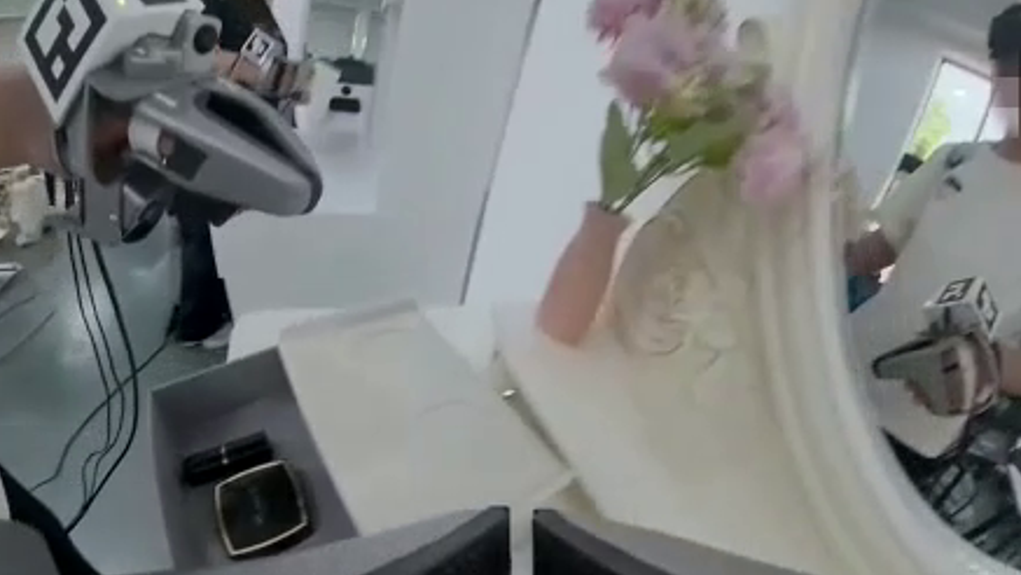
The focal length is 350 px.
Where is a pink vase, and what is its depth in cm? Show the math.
Position in the image: (585, 265)
Edge pixels: (556, 264), (608, 285)
Apparent size = √((608 − 556)² + (285 − 264)²) = 56 px
True size ≈ 5.3 cm
Distance from the camera = focal length × true size / apparent size = 350 × 5.3 / 56 = 33.1 cm
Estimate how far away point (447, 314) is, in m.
0.506
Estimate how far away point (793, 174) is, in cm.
15.6
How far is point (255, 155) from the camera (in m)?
0.143
